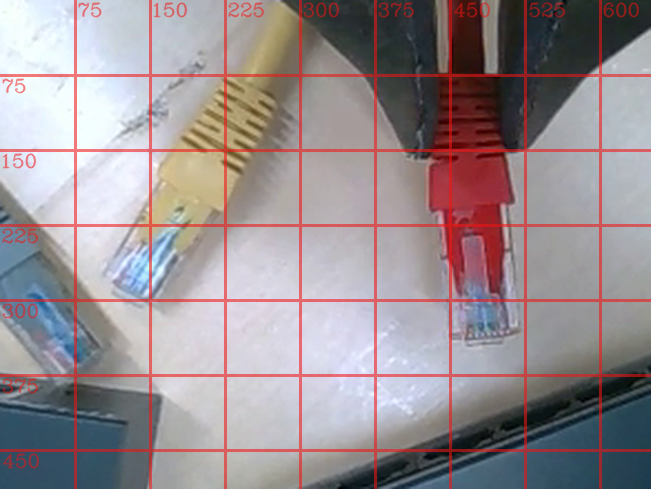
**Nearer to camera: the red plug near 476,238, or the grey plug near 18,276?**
the red plug

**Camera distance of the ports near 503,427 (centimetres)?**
15.9cm

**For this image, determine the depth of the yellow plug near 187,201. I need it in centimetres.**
16.3cm

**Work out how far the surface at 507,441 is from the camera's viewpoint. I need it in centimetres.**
14.7cm

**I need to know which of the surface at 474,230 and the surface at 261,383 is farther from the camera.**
the surface at 261,383

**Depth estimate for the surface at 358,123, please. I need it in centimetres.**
16.8cm

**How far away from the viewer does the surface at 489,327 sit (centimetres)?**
14.0cm

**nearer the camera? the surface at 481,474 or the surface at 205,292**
the surface at 481,474

